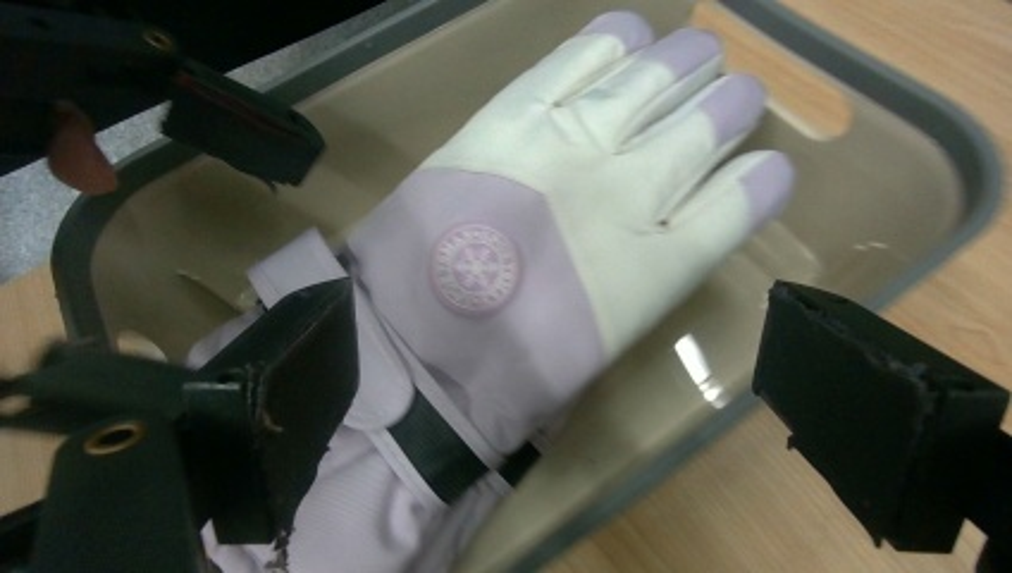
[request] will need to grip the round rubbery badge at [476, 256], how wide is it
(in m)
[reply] I'd estimate 0.027 m.
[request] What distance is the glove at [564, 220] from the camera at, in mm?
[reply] Around 170 mm.
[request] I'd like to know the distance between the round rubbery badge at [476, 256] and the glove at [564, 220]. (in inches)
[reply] 1.2 in
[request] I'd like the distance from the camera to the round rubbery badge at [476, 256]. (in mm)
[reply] It's 165 mm away.
